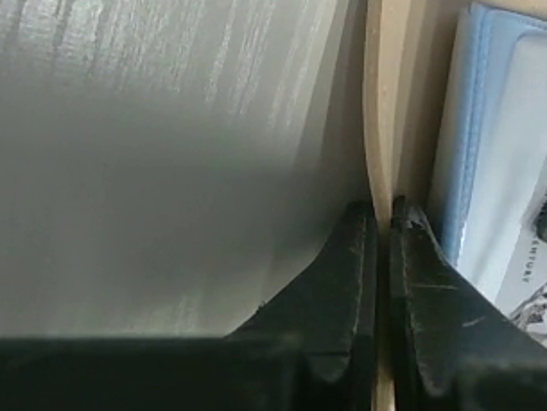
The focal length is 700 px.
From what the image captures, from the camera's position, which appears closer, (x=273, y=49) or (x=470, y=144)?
(x=273, y=49)

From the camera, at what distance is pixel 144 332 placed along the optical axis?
0.409 feet

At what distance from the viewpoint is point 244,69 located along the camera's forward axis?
0.114 meters

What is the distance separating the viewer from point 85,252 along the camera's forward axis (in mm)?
110

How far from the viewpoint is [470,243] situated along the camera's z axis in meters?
0.160

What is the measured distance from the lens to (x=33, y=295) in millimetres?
107

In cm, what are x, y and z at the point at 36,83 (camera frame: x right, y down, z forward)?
(-3.0, -1.6, 9.4)

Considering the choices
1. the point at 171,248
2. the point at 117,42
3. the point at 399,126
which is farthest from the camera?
the point at 399,126

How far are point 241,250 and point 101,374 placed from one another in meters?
0.095

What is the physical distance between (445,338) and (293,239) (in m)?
0.064

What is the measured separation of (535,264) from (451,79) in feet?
0.198

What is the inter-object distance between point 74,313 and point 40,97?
0.035 m

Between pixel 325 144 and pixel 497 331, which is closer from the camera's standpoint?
pixel 497 331

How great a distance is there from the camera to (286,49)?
117 millimetres

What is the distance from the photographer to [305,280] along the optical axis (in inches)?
3.93

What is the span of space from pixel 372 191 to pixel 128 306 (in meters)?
0.051

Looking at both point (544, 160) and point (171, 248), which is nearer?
point (171, 248)

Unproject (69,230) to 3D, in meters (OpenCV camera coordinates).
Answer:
(-0.029, 0.003, 0.107)

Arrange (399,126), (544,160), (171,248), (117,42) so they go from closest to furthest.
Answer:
(117,42), (171,248), (399,126), (544,160)

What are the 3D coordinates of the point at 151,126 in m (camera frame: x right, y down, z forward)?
(-0.018, -0.012, 0.108)

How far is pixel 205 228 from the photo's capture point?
0.404ft

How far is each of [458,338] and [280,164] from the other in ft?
0.192

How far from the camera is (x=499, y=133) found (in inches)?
5.88
